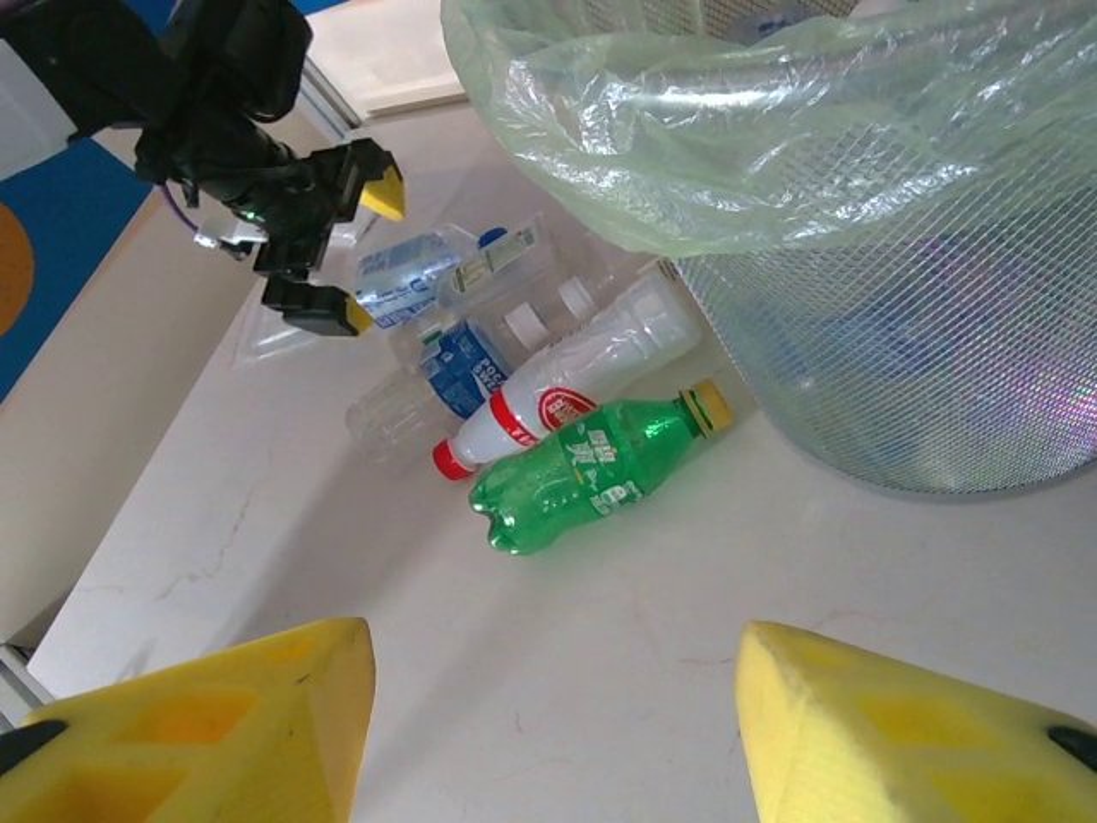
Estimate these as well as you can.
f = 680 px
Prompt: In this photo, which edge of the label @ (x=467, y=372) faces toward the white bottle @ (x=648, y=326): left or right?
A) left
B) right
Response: B

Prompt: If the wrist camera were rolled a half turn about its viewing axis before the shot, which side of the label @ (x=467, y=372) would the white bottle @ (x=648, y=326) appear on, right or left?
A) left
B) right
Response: A

